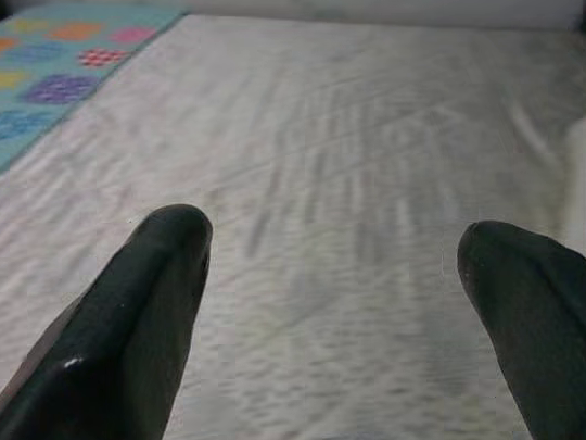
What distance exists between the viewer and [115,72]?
3.443ft

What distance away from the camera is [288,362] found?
473mm

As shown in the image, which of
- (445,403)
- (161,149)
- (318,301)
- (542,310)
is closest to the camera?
(542,310)

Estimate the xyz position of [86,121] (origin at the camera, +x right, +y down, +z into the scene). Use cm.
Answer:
(-40.6, -19.5, 87.2)

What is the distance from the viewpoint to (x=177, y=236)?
0.278ft

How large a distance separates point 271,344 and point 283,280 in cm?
9.1

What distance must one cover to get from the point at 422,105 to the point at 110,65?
0.749 meters

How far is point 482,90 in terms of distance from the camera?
0.966m

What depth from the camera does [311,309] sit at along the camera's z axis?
0.522 m

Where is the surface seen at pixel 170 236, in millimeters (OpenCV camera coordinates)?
(-23, 3, 84)

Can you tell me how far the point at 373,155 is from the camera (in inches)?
30.14

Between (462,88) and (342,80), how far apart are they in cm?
27.3

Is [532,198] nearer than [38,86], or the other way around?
[532,198]

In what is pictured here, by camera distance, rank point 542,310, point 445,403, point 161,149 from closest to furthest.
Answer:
point 542,310 < point 445,403 < point 161,149

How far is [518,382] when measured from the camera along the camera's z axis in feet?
0.265

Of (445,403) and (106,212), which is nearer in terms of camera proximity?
(445,403)

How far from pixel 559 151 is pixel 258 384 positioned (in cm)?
68.2

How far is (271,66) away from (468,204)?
2.035 feet

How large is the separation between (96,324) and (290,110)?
34.05 inches

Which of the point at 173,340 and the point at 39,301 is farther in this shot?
the point at 39,301

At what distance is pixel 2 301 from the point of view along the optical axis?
542 mm

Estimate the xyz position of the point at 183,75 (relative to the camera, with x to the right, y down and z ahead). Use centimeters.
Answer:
(-25.4, -33.8, 102.6)

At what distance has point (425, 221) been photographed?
2.095ft
